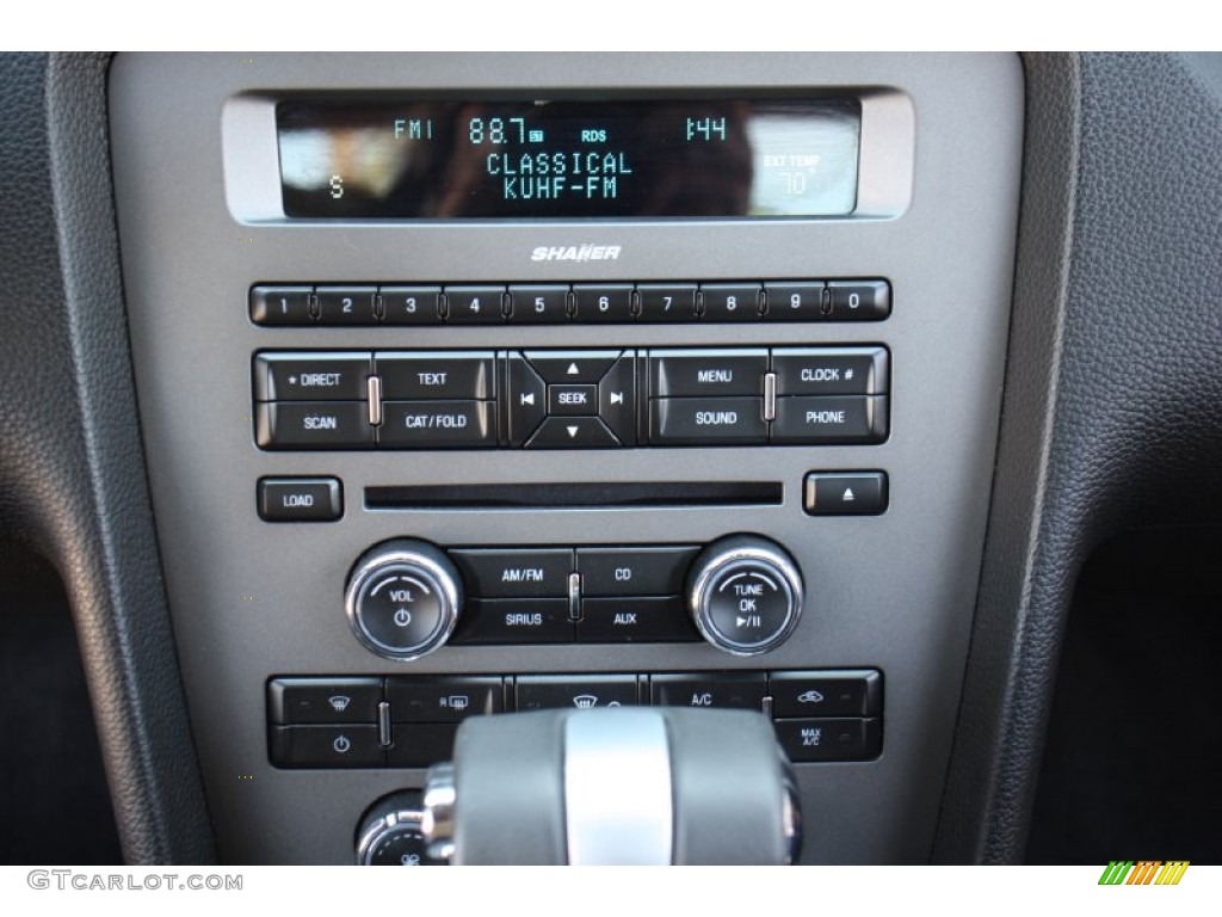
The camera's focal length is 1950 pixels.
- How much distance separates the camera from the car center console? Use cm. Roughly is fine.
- About 59 cm
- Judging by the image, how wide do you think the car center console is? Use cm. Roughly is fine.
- About 26 cm
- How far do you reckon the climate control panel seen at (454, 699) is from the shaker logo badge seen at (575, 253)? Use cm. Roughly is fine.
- About 15 cm
